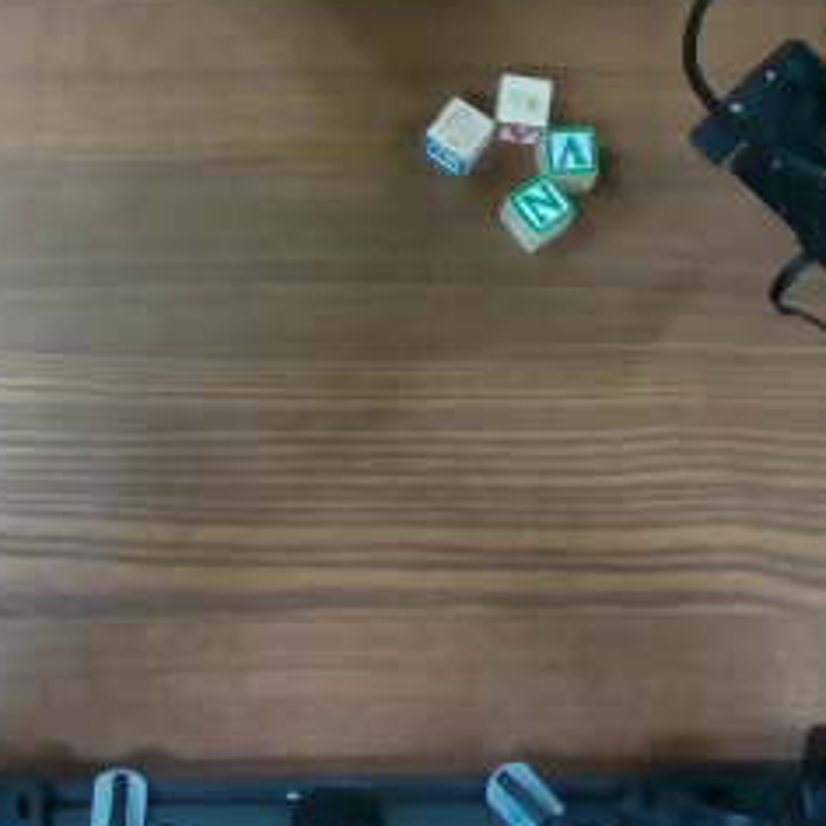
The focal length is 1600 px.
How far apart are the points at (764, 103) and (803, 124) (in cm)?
2.6
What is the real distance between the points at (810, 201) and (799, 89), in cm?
6.5
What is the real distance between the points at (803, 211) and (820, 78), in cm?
6.2
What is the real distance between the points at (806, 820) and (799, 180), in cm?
28.5
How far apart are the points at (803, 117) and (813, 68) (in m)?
0.032
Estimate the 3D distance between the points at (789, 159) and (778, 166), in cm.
0.6
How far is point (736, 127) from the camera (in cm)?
76.4
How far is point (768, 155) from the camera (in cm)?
73.8
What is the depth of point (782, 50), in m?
0.752
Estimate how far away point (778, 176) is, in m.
0.739
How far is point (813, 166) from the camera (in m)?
0.727
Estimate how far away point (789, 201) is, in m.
0.740
